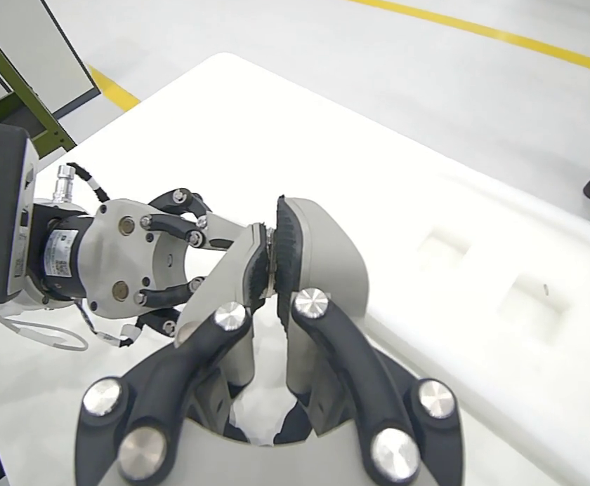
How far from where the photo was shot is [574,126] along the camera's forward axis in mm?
1265

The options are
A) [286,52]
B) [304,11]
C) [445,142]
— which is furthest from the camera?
[304,11]

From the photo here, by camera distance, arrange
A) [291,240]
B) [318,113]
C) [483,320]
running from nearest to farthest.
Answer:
[291,240] < [483,320] < [318,113]

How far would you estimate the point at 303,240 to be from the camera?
0.346 ft

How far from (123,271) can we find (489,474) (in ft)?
1.041

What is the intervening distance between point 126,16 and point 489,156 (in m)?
2.741

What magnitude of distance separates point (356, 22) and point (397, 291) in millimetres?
2060

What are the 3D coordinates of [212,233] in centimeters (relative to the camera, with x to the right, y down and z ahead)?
(-4.8, -0.4, 18.5)

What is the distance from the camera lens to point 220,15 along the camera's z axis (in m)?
2.169

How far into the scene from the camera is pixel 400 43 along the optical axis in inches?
66.99

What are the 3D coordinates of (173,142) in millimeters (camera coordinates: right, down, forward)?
(-200, -159, 521)

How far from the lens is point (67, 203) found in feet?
0.742

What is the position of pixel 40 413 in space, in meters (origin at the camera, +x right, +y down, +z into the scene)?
(-0.266, 0.179, 0.332)

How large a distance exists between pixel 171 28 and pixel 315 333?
8.872ft

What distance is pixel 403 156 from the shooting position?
44.1 centimetres

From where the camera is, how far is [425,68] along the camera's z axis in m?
1.567

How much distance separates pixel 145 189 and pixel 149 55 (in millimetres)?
2018

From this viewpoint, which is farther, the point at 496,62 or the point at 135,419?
the point at 496,62

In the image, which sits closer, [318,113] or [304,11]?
[318,113]

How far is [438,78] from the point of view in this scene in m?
1.510

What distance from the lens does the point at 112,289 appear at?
0.638 ft

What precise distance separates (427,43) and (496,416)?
1.888 meters

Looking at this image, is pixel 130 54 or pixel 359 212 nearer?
pixel 359 212
